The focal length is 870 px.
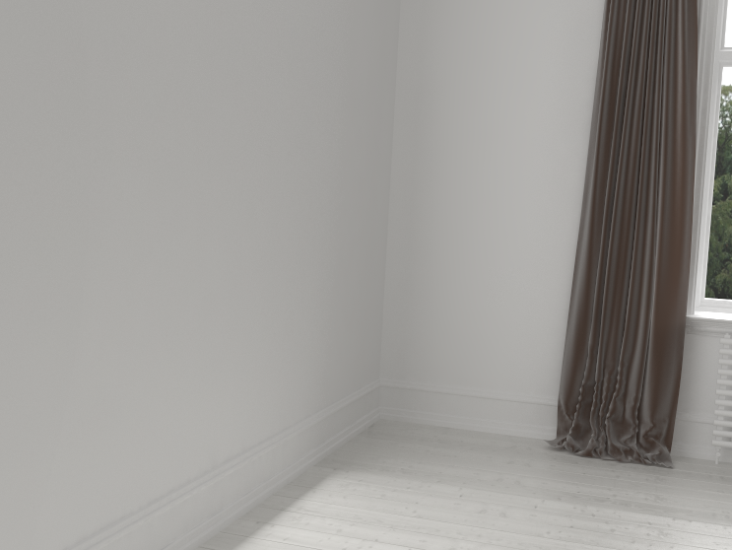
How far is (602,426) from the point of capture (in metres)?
4.15

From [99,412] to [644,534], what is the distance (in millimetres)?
1941

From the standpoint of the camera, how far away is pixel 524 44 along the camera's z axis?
171 inches

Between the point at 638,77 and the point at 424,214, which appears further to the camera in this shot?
the point at 424,214

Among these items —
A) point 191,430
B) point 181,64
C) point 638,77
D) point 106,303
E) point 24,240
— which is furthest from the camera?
point 638,77

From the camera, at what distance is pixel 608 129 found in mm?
4141

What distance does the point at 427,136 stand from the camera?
4.51 m

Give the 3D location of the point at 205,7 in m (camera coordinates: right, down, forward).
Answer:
(-0.47, -0.79, 2.57)

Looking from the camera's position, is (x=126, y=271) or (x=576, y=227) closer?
(x=126, y=271)

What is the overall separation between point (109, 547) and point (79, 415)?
400 millimetres

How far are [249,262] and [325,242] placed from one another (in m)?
0.75

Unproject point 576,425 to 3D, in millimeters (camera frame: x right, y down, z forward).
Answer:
(1010, 720, 4183)

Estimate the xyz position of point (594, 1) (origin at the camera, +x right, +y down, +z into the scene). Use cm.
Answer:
(111, -132, 423)

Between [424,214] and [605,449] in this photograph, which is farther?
[424,214]

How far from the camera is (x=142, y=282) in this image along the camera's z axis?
2.35 m

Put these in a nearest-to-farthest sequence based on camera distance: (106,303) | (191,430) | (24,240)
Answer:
1. (24,240)
2. (106,303)
3. (191,430)

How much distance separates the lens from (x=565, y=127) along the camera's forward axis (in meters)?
4.30

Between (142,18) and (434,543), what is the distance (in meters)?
1.84

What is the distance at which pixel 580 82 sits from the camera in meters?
4.27

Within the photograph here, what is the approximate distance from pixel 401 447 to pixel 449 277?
0.95 m

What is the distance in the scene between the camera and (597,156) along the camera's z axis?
4133 millimetres

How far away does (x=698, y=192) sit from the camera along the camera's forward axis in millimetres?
4145

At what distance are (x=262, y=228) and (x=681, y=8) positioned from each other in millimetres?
2290
